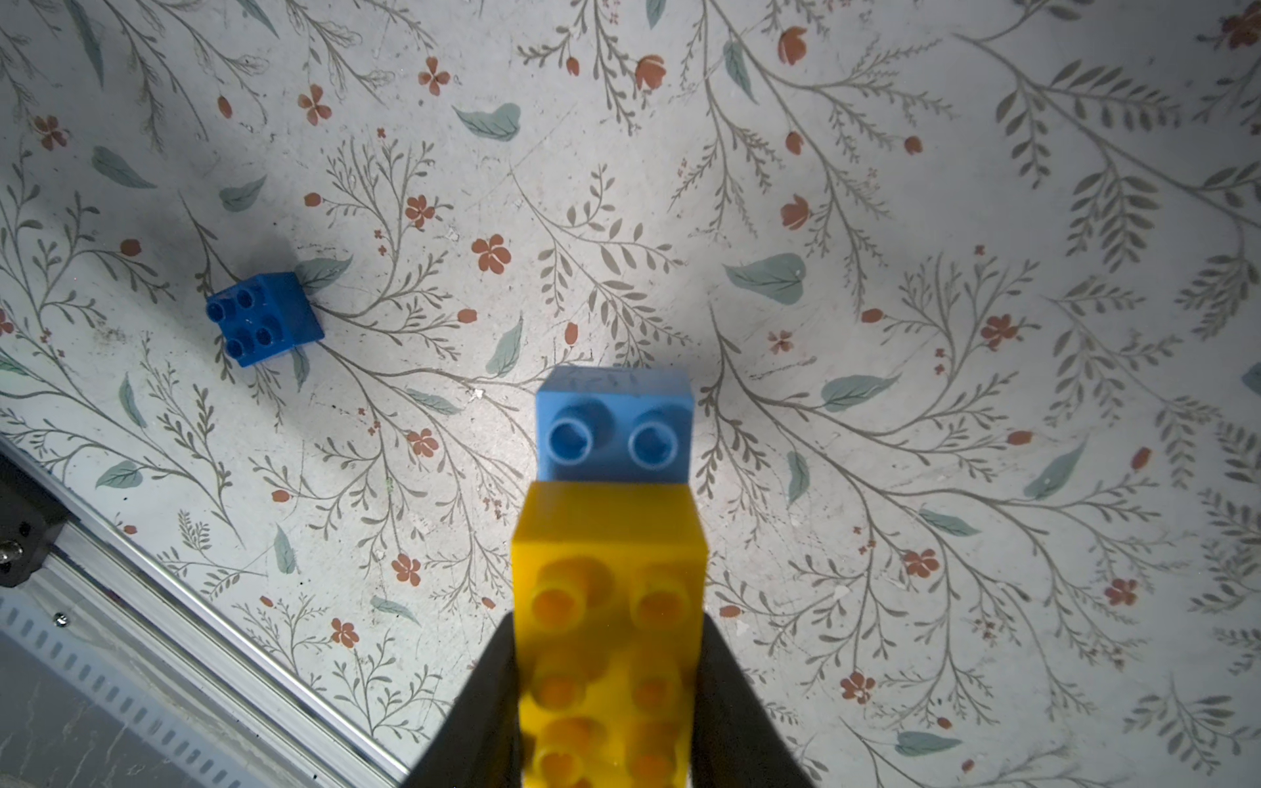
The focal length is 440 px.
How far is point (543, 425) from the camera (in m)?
0.089
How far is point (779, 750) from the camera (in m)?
0.061
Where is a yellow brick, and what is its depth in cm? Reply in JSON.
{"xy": [607, 538], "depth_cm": 7.5}
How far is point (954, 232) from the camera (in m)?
0.176
